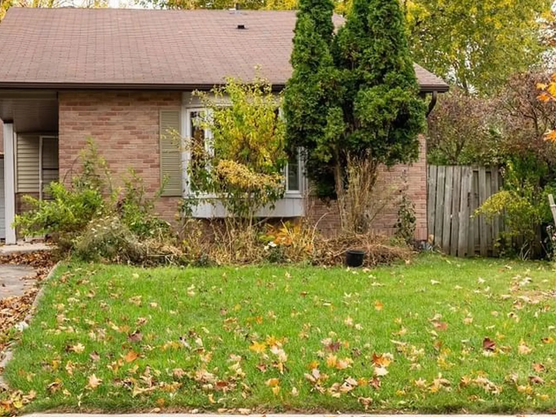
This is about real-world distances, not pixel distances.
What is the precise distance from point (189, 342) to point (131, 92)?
983 cm

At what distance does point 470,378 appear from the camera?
7.38 meters

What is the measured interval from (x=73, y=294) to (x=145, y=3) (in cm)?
2439

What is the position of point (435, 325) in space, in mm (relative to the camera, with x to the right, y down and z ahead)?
(1532, 1142, 9199)

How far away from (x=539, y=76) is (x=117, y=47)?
8.52 m

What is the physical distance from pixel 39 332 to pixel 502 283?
6.95 meters

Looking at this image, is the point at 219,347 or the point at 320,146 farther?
the point at 320,146

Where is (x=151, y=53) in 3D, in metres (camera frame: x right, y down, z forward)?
(-2.56, -3.12, 18.68)

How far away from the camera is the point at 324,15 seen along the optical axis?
15.8 m

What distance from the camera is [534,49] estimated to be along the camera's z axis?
31.8 meters

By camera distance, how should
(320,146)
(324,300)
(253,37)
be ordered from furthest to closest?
(253,37) → (320,146) → (324,300)

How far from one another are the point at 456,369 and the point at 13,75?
11573 millimetres

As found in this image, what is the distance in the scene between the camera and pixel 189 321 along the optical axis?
362 inches

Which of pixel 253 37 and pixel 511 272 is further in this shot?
pixel 253 37

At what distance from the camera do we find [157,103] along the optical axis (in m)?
17.5

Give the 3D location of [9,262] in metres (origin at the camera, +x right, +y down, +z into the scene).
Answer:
(-4.79, 0.97, 16.36)

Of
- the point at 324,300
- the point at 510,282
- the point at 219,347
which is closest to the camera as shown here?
the point at 219,347

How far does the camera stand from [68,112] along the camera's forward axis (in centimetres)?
1710

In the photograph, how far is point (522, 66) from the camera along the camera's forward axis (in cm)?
3211

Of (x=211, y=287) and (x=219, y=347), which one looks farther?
(x=211, y=287)

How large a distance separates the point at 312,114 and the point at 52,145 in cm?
976

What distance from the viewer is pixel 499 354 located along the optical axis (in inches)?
319

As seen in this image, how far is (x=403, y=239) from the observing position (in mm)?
16812
